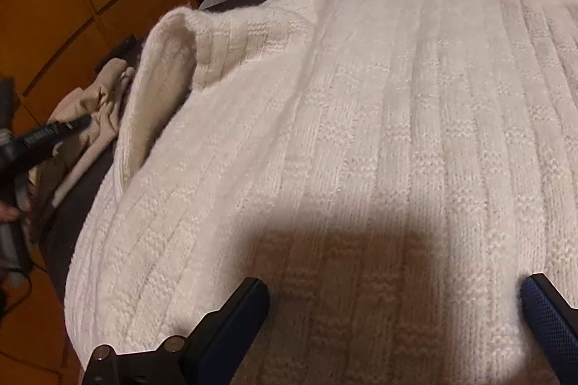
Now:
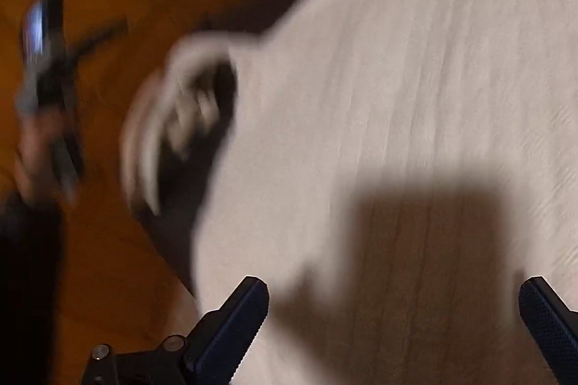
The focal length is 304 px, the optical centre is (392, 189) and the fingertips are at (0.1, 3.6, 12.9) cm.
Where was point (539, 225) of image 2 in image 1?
[530, 218]
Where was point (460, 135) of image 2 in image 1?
[437, 123]
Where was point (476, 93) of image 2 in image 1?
[452, 86]
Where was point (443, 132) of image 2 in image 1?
[420, 119]
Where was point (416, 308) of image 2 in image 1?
[399, 312]
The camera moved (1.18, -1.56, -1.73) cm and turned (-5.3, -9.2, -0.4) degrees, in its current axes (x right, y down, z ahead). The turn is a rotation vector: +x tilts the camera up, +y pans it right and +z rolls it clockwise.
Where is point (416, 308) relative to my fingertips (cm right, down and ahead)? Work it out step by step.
Same point in image 1: (399, 312)
Lens distortion: small
Without the rotation = (399, 312) rotated by (5.3, 9.2, 0.4) degrees = (447, 282)
Disparity in x = 447 - 416 = 31 px
Pixels from centre = 447 - 392 = 55 px
Depth = (focal length * move right - pixels from centre * move ahead) / disparity = (304 * 1.18 - 55 * (-1.73)) / 31 = (358.72 - (-95.15)) / 31 = 453.87 / 31 = 14.6 cm
Right of the camera ≈ 1.2 cm
Down from the camera ≈ 6.0 cm
From the fingertips = (right, down, depth) - fingertips = (1.2, 6.0, 14.6) - (0.1, 3.6, 12.9) = (1.1, 2.4, 1.7) cm
If I closed now, would that point be between the fingertips? no
